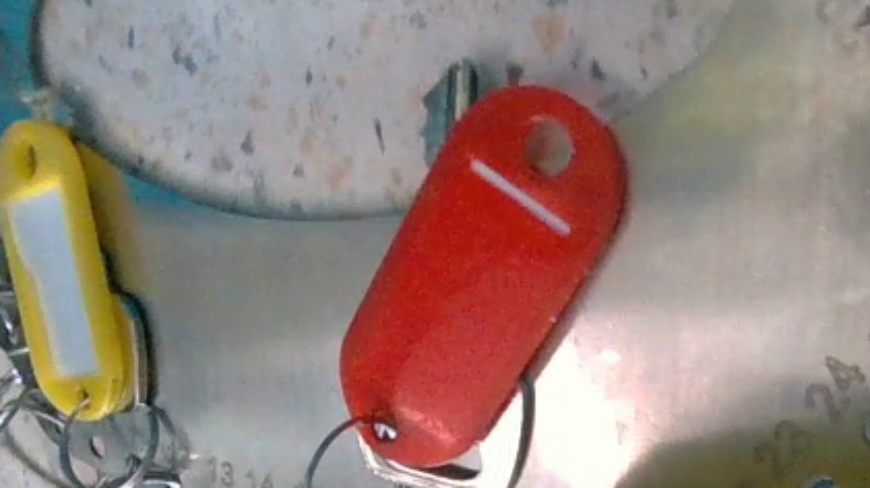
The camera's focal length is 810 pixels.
Q1. Is there more horizontal room between the yellow key at [60, 265] and the right edge of the photo than between it and the left edge?
A1. yes

Q2. Would 'it's to the left of the red key at [484, 276]' be a correct hint for locating the yellow key at [60, 265] in this photo?
A2. yes

